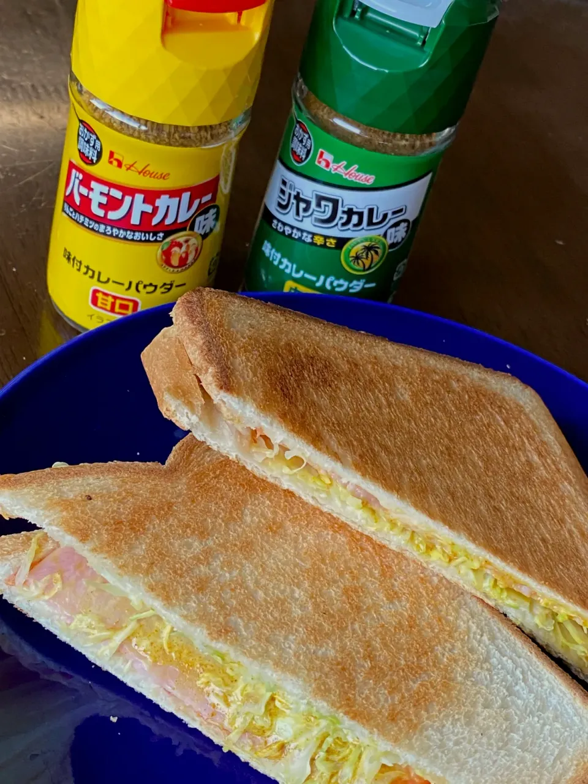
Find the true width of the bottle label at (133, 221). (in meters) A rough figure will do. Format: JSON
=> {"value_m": 0.05}
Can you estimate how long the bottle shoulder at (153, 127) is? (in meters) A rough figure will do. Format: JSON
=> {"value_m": 0.04}
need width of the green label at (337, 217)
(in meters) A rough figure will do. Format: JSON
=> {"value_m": 0.05}
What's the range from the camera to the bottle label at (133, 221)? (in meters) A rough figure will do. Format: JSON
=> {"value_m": 0.31}
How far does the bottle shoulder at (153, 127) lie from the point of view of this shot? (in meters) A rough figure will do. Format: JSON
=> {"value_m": 0.30}
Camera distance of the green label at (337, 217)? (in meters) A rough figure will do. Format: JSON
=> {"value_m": 0.33}
